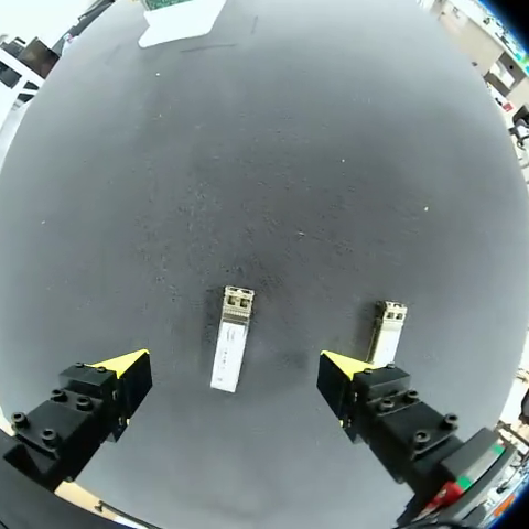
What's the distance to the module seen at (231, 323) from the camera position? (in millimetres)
116 mm from the camera.
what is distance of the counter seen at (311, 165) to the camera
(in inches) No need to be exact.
Around 5 in.
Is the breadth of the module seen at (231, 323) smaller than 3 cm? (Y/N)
Y
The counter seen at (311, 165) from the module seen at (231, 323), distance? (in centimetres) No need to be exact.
My estimate is 10 cm.
